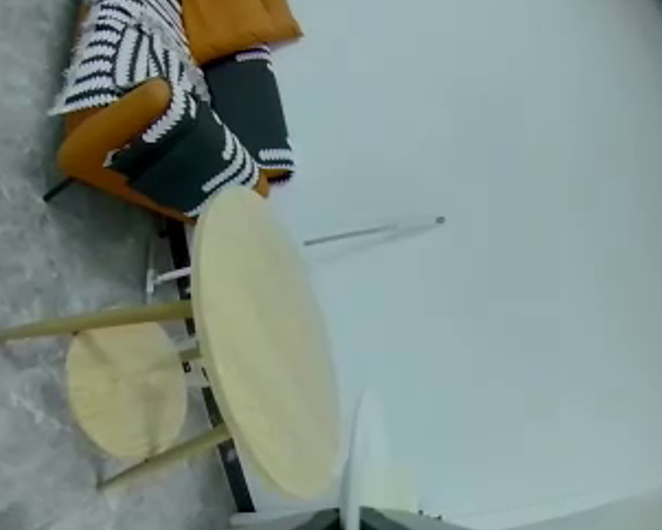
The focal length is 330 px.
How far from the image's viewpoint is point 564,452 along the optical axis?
0.911 m

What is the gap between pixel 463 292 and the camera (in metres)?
1.103

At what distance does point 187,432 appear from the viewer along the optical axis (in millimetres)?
1056

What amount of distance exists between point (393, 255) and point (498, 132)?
617 millimetres

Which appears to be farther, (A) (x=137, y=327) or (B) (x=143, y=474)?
(A) (x=137, y=327)

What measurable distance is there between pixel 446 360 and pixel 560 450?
1.861 feet

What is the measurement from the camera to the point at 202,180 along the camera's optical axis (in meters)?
0.987

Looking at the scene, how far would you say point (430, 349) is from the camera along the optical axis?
1.095m

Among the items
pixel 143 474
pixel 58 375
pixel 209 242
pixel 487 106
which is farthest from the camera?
pixel 487 106

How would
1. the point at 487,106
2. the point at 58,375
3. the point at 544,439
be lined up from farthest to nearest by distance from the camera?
the point at 487,106 > the point at 544,439 > the point at 58,375

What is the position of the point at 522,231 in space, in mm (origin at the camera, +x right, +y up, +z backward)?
(669, 146, -1089)

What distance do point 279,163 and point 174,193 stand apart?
17.32 inches

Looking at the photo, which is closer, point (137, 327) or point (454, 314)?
point (137, 327)

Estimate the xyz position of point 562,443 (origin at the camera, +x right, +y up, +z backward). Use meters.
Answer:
(0.854, -0.609, -0.920)

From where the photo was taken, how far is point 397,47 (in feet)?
4.312

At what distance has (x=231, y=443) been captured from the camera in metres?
1.218

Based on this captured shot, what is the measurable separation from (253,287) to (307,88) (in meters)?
1.168

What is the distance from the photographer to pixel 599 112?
3.563 feet

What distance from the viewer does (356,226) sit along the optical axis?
48.34 inches

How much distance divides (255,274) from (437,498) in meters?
1.098

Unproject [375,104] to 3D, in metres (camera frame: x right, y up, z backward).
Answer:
(0.167, 0.637, -1.291)

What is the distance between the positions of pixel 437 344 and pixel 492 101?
0.954 metres

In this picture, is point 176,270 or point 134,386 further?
point 176,270
